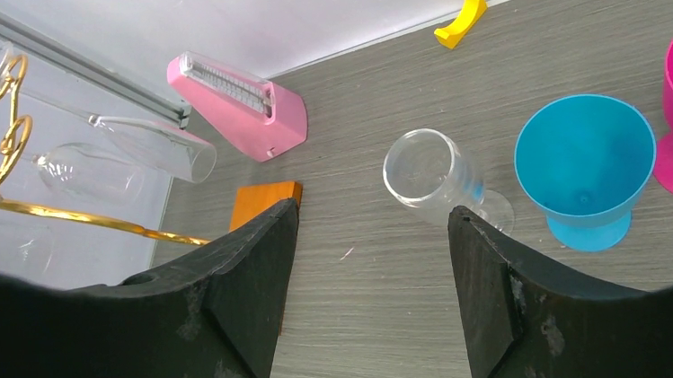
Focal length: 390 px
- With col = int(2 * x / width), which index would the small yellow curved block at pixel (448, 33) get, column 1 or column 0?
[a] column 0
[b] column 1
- [b] column 1
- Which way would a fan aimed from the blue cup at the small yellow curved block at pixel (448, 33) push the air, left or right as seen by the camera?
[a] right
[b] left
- [b] left
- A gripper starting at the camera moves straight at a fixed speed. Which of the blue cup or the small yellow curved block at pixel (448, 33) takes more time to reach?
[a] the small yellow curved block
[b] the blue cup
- [a] the small yellow curved block
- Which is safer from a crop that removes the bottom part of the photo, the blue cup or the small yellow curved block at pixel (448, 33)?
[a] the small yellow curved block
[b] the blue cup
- [a] the small yellow curved block
